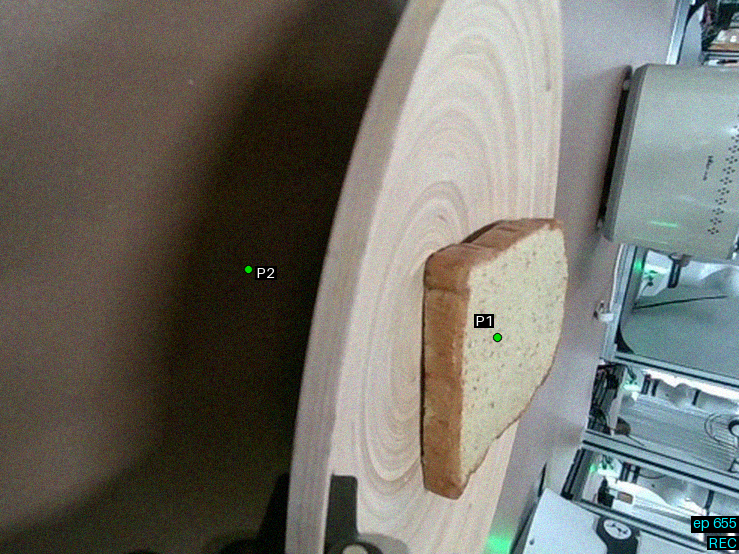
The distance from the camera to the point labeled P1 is 26.0 cm.
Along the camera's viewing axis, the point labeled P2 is 16.3 cm out.
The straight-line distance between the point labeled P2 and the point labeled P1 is 13.6 cm.
